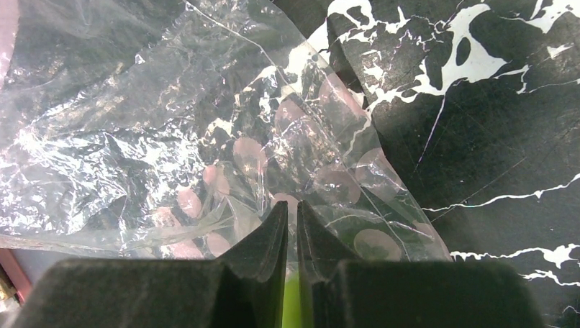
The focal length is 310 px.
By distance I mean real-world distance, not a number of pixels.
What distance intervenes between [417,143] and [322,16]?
0.072 meters

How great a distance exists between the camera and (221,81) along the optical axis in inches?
7.08

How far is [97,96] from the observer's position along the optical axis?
215 mm

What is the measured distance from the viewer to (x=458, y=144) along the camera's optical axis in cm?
13.2

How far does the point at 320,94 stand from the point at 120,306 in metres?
0.136

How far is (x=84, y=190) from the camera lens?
0.797ft

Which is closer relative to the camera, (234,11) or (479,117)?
(479,117)

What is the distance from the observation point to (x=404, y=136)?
14.2 centimetres

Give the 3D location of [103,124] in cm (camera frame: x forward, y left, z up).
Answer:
(21.9, 13.0, 2.8)

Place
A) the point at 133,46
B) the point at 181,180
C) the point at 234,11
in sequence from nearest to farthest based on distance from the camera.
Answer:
the point at 234,11 → the point at 133,46 → the point at 181,180

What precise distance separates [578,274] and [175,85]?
0.729 ft

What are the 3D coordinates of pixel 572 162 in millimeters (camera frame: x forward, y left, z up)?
(114, -106, 0)

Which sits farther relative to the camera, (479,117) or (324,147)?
(324,147)

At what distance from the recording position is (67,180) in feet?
0.792

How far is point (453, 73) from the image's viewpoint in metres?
0.124

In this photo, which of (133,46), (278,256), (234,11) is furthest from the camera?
(133,46)

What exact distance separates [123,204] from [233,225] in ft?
0.322

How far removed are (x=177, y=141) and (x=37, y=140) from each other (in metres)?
0.117

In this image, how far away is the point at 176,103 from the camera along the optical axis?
198mm

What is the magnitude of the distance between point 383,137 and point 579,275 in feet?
0.324

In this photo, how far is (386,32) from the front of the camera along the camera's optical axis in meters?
0.131

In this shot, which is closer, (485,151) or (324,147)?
(485,151)

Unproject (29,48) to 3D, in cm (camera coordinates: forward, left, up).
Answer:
(21.6, 17.9, 7.9)
